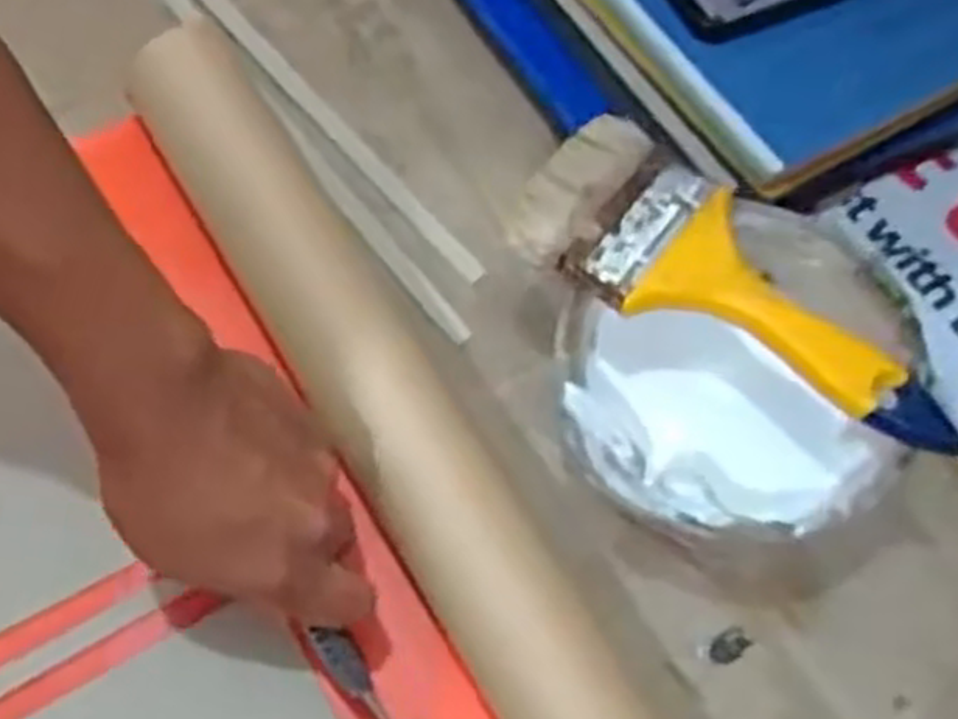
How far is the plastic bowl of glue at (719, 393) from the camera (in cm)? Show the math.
Opposite edges: (555, 358), (922, 358)
True size: about 15.9 cm
Size in the image = 922 - 555 = 367 px
Focal length: about 1110 px
Depth = focal length * true size / size in the image = 1110 * 15.9 / 367 = 48.1 cm
